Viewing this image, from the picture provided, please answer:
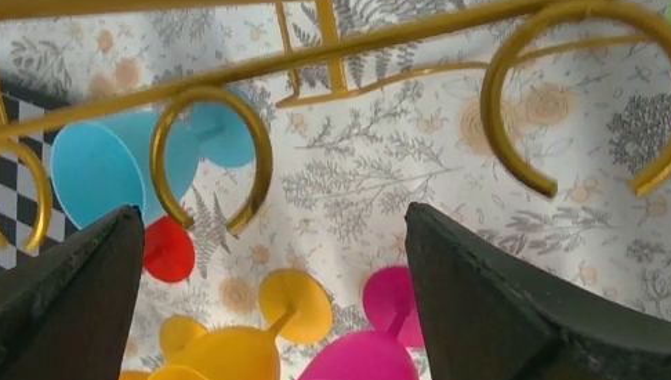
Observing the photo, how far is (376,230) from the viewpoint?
50.9 centimetres

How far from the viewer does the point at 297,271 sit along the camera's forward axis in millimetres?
549

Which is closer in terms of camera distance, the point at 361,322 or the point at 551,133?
the point at 551,133

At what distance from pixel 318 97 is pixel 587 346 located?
0.430 meters

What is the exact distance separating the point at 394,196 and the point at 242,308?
0.658 ft

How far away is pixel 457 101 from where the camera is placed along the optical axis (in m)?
0.450

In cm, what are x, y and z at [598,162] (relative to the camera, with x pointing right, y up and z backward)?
(18.0, 2.0, -43.0)

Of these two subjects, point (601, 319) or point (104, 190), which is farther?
point (104, 190)

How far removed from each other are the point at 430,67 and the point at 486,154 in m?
0.077

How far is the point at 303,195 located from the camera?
52.3 cm

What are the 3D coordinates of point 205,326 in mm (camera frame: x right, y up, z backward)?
(-135, -139, -613)

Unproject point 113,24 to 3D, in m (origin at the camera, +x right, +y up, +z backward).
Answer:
(-0.211, 0.157, -0.539)

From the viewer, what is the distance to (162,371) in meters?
0.418

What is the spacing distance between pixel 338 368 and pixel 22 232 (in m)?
0.447

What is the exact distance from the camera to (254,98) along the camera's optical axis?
51.1 cm

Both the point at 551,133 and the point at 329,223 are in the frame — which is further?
the point at 329,223

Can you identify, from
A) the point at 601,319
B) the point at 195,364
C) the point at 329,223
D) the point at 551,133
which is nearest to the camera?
the point at 601,319

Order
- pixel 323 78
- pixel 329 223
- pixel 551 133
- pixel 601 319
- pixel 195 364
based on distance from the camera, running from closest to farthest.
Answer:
pixel 601 319, pixel 195 364, pixel 551 133, pixel 323 78, pixel 329 223

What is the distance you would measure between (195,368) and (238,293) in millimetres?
180

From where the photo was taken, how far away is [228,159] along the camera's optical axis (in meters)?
0.537

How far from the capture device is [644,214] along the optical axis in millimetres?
431

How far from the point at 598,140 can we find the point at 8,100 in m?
0.551

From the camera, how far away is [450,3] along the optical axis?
429 mm
